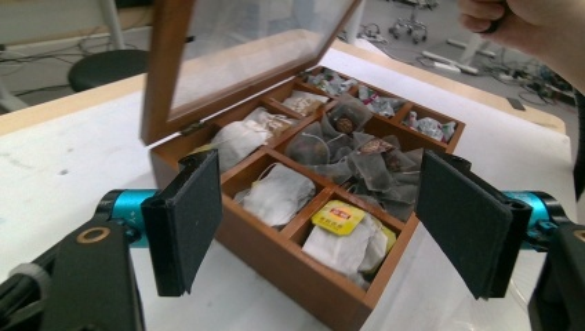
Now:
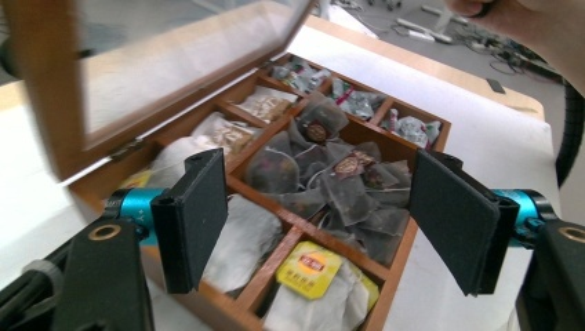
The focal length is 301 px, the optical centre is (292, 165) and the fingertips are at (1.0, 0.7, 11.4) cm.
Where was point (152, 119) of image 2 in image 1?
[213, 106]
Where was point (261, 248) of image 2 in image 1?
[299, 202]
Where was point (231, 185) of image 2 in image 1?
[275, 156]
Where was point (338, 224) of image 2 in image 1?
[363, 190]
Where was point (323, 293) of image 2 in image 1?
[349, 232]
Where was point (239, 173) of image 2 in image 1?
[280, 149]
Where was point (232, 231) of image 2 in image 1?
[276, 186]
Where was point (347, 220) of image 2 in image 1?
[370, 186]
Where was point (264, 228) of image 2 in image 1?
[301, 187]
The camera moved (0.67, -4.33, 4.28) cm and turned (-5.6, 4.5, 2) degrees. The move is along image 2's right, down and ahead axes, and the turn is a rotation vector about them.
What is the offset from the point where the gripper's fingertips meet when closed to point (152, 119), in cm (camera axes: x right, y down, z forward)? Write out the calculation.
Same point in image 1: (213, 106)
Lens distortion: small
Corrected for the turn = (213, 106) rotated by (5.6, -4.5, -2) degrees = (182, 76)
Disparity in y = 76 − 119 = -43 px
Pixels from centre = 76 − 165 = -89 px
Depth = (focal length × move down − pixels from centre × move ahead) ÷ disparity = (301 × (-4.33) − (-89) × 4.28) ÷ (-43) = (-1303.33 − (-380.92)) ÷ (-43) = -922.41 ÷ (-43) = 21.5 cm
Right of the camera ≈ -10.1 cm
Down from the camera ≈ -3.3 cm
From the fingertips = (right, down, depth) − fingertips = (-10.1, -3.3, 21.5) − (1.0, 0.7, 11.4) = (-11.1, -4.0, 10.1) cm
Between the fingers? no
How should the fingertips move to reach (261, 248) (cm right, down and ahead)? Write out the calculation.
Same point in image 1: (299, 202)
Lens distortion: small
Corrected for the turn = (299, 202) rotated by (5.6, -4.5, -2) degrees = (276, 173)
Disparity in y = 173 − 248 = -75 px
Pixels from centre = 173 − 165 = 8 px
Depth = (focal length × move down − pixels from centre × move ahead) ÷ disparity = (301 × (-4.33) − 8 × 4.28) ÷ (-75) = (-1303.33 − 34.24) ÷ (-75) = -1337.57 ÷ (-75) = 17.8 cm
Right of the camera = (x − centre x) × depth ÷ focal length = (261 − 292) × 17.8 ÷ 301 = -1.8 cm
Down from the camera = (y − centre y) × depth ÷ focal length = (248 − 165) × 17.8 ÷ 301 = 4.9 cm
From the fingertips = (right, down, depth) − fingertips = (-1.8, 4.9, 17.8) − (1.0, 0.7, 11.4) = (-2.8, 4.2, 6.4) cm
Between the fingers? no
